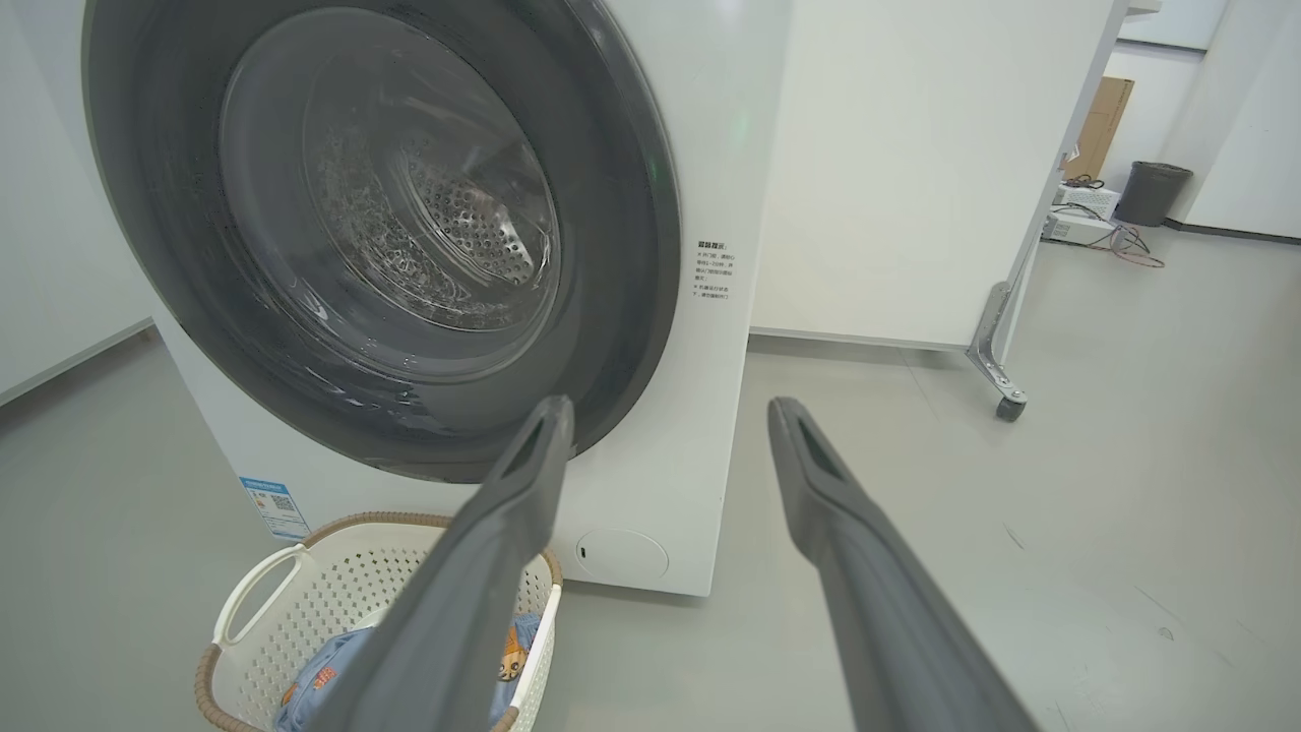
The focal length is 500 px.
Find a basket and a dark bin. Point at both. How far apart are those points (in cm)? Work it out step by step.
Basket: pixel (359, 557), depth ≈ 54.4 cm
Dark bin: pixel (1154, 186), depth ≈ 225.2 cm
Gap across the image ≈ 298.3 cm
Depth gap = 225.2 - 54.4 = 170.8 cm
Distance = √(gap across the image² + depth gap²) = √(298.3² + 170.8²) = 343.7 cm
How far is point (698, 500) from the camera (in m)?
0.500
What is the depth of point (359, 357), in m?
0.459
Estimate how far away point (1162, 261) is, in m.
1.841
